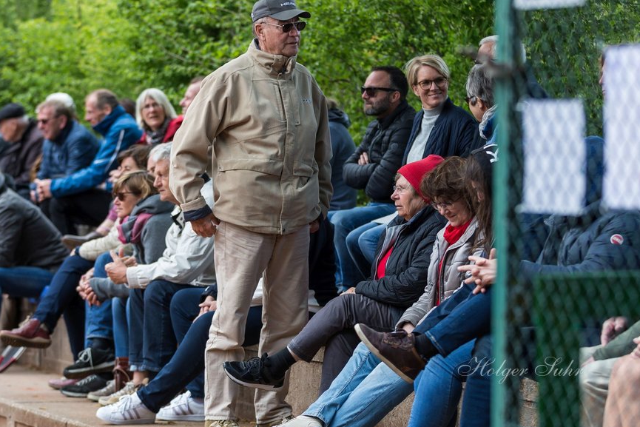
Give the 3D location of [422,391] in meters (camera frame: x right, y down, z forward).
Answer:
(0.41, 0.72, 10.23)

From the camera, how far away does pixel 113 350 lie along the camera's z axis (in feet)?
54.6

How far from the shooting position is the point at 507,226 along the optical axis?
264 inches

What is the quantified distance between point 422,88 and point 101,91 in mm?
7611

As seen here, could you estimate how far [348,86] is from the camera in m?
20.4

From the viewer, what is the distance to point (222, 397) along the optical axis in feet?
41.8

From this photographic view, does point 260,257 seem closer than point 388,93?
Yes

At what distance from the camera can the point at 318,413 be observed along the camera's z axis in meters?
10.9

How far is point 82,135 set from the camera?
843 inches

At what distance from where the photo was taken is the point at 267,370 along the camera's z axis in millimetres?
11999

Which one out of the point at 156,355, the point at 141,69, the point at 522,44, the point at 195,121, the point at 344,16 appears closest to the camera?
the point at 522,44

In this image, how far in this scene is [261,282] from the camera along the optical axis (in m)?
13.5

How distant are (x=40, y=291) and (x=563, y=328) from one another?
12961 millimetres

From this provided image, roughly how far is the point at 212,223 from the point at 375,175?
255 centimetres

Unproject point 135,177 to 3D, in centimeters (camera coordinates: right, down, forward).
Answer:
(-120, -24, 1647)

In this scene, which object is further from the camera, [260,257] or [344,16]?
[344,16]

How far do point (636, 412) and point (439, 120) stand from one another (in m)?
6.30

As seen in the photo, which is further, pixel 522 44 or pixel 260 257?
pixel 260 257

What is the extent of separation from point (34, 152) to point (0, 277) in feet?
14.1

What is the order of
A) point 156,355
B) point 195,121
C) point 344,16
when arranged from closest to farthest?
point 195,121, point 156,355, point 344,16

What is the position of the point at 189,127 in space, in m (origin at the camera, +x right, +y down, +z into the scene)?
(-0.64, -0.42, 12.36)

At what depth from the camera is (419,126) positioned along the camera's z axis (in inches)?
568

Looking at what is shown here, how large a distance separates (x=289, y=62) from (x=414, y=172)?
94cm
